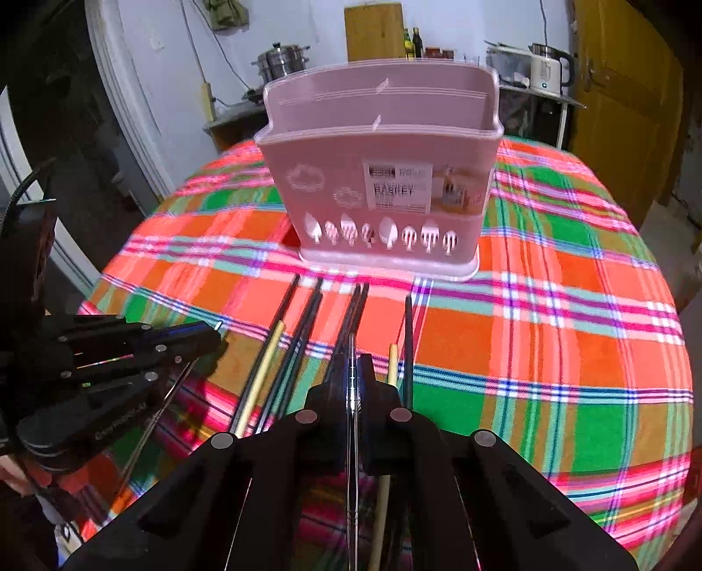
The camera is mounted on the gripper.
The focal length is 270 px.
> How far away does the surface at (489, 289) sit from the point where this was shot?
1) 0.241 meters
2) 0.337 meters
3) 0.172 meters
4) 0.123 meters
3)
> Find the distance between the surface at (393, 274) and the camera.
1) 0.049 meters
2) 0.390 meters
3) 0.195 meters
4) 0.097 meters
3)
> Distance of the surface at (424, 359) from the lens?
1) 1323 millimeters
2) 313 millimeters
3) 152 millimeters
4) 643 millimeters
3)
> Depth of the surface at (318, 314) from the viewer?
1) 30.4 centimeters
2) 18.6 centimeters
2)
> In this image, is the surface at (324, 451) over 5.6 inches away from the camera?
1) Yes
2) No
2)
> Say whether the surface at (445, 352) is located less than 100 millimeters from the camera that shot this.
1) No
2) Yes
1)
